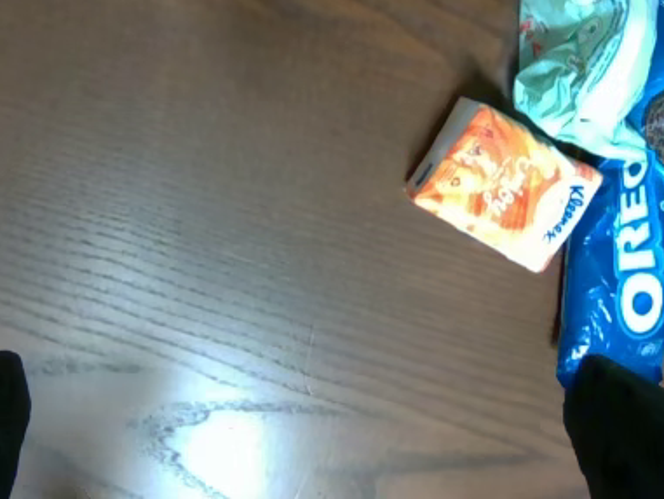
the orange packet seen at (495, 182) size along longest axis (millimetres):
72
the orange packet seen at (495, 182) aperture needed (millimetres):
51
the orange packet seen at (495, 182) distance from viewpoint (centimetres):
24.8
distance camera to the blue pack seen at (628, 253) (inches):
10.3
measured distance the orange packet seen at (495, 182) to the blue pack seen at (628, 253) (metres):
0.076
